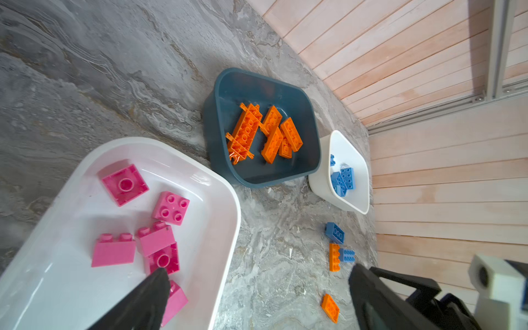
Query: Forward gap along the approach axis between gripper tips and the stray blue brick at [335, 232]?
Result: Close to 29.6 centimeters.
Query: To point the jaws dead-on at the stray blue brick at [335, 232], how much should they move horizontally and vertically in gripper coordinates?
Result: Move 20.3 centimeters to the right and 26.1 centimeters down.
